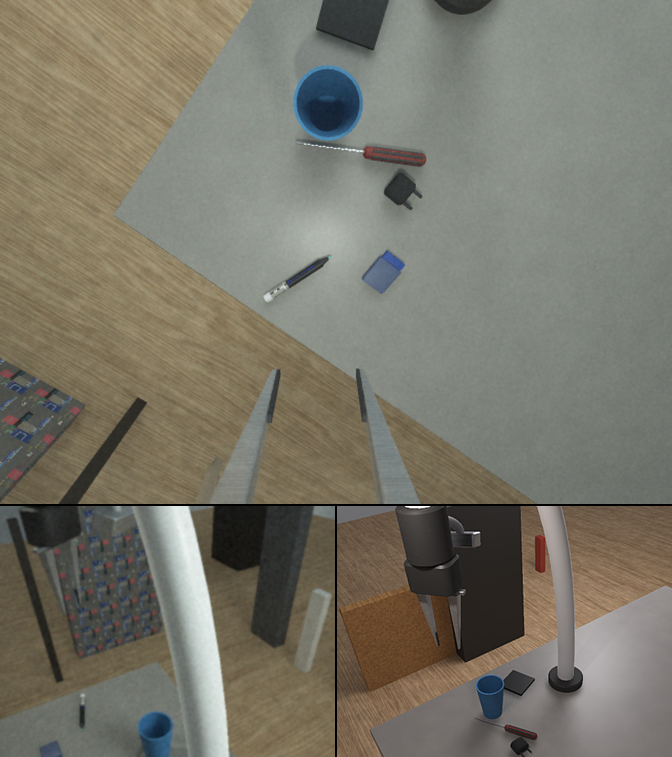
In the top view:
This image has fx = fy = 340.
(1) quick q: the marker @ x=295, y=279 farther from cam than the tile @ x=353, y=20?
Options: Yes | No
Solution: Yes
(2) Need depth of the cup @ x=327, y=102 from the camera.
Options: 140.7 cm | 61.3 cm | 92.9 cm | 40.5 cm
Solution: 40.5 cm
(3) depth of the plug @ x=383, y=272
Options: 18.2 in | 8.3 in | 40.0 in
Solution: 18.2 in
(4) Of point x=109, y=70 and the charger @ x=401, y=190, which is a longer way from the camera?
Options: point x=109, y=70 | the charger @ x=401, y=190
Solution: point x=109, y=70
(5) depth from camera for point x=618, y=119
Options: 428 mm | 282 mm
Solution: 428 mm
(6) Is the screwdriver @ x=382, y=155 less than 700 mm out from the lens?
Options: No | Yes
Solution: Yes
